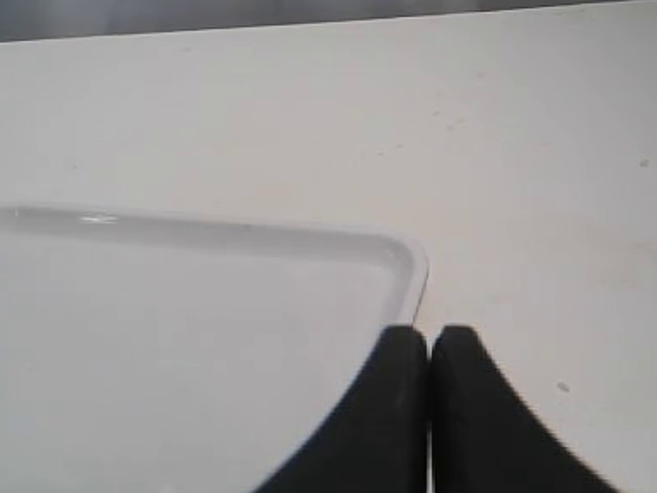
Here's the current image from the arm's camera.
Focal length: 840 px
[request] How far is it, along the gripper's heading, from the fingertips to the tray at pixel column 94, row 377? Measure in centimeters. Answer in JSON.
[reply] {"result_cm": 21.9}
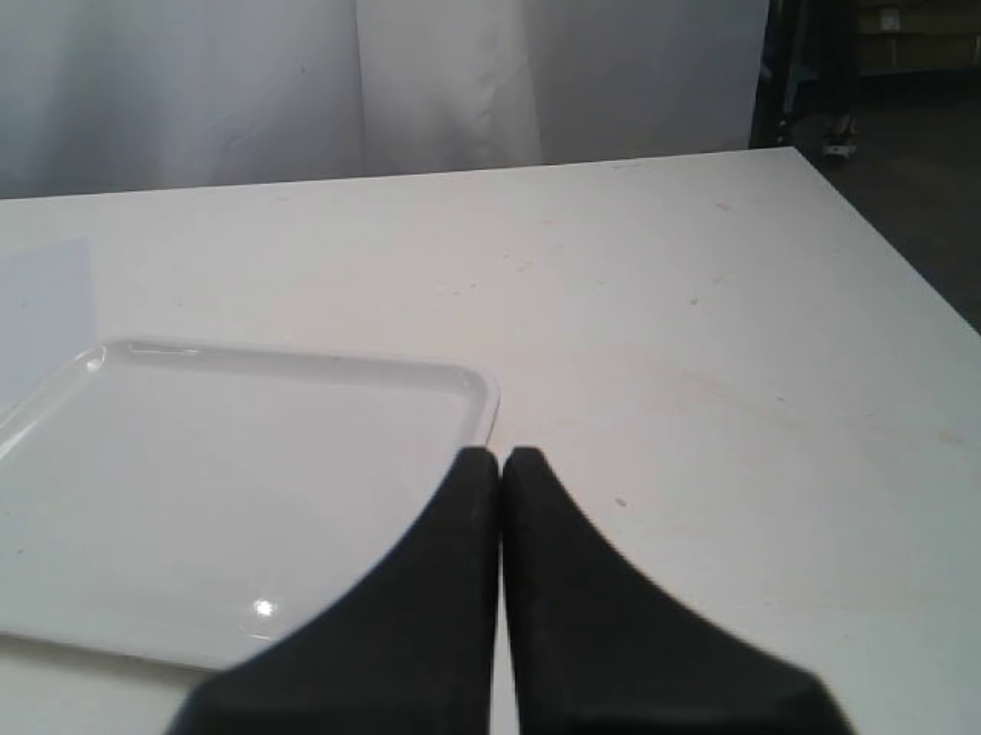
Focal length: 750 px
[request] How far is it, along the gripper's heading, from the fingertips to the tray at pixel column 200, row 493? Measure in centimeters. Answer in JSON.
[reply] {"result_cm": 21.9}
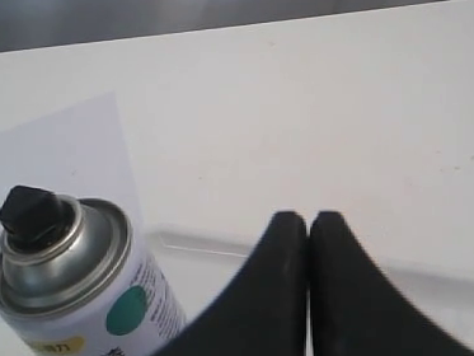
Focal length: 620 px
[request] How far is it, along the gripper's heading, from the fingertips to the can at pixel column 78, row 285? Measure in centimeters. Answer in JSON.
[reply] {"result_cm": 10.0}
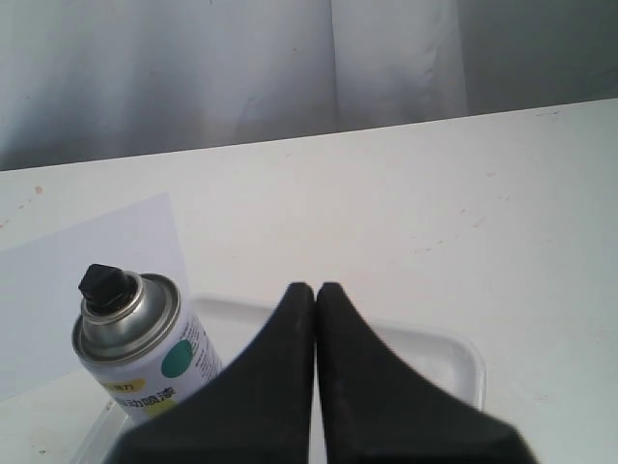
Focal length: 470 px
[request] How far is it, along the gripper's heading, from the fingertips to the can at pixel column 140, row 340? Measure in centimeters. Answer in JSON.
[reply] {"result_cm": 10.0}
